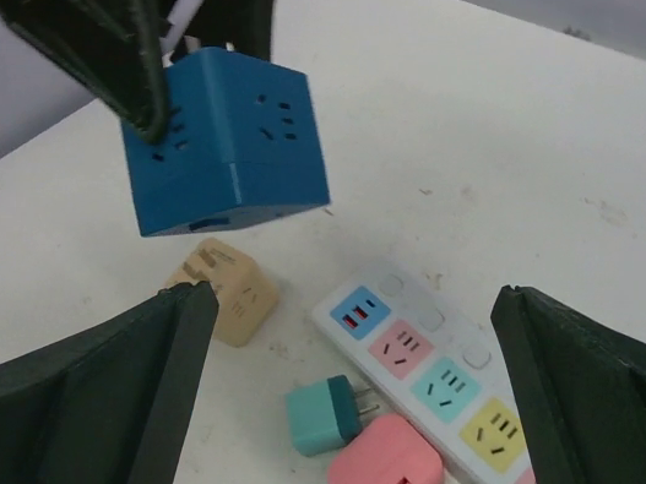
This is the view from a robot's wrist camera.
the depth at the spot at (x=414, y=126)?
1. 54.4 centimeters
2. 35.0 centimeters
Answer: 1.
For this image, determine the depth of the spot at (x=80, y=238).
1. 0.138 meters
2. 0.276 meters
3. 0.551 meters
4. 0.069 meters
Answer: 3.
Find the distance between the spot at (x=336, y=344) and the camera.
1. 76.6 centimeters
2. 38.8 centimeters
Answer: 2.
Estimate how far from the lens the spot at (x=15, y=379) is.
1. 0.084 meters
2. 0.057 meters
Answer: 1.
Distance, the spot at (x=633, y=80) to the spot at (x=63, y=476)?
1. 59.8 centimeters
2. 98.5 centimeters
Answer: 1.
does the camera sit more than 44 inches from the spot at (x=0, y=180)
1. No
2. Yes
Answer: 1.
